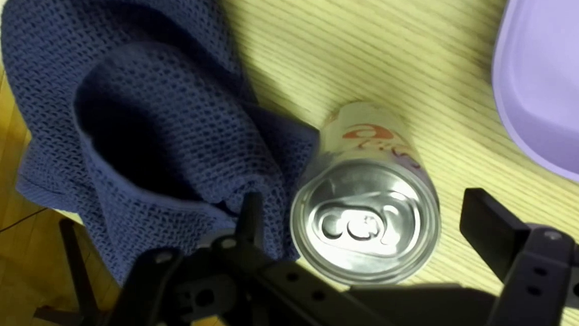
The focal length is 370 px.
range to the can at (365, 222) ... 136 mm
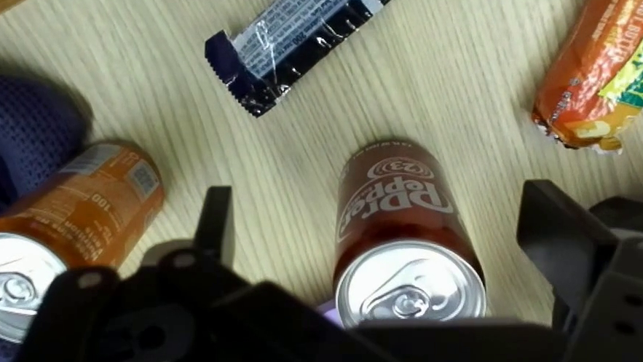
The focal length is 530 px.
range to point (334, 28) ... 245 mm
